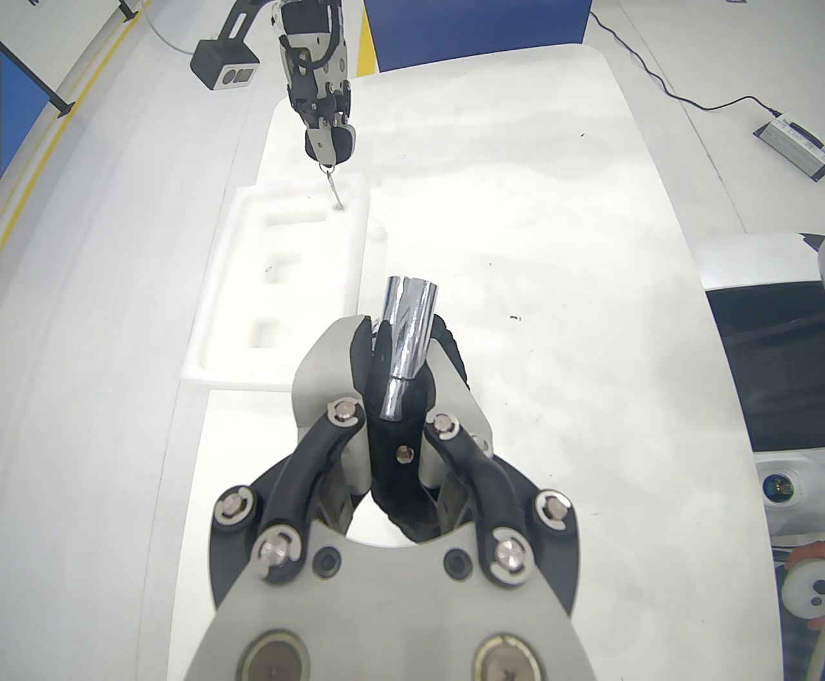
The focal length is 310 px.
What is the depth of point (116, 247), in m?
1.48
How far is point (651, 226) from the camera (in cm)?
36.0
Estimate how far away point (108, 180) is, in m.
1.70
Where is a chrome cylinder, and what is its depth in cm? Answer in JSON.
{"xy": [410, 298], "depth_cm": 11.7}
